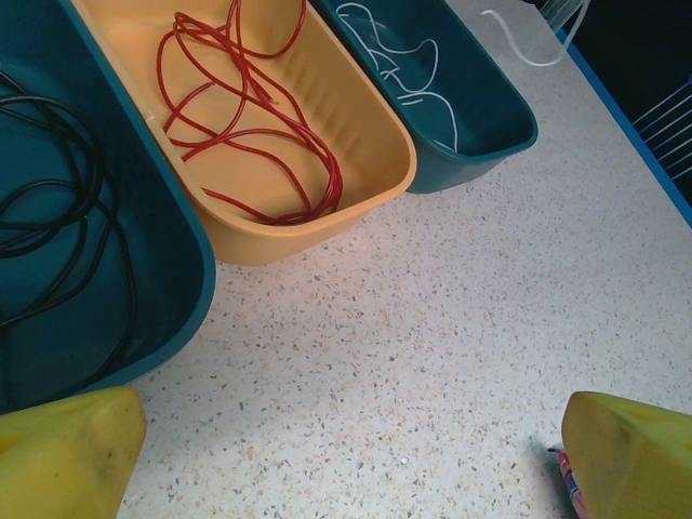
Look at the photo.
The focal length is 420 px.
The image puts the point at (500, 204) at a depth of 41.5 cm.
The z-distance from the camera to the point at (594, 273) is 42.8 cm.
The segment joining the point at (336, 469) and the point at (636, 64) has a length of 77.5 cm.
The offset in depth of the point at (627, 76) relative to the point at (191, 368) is 45.5 cm.
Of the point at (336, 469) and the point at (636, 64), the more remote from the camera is the point at (636, 64).
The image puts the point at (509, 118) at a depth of 40.1 cm.
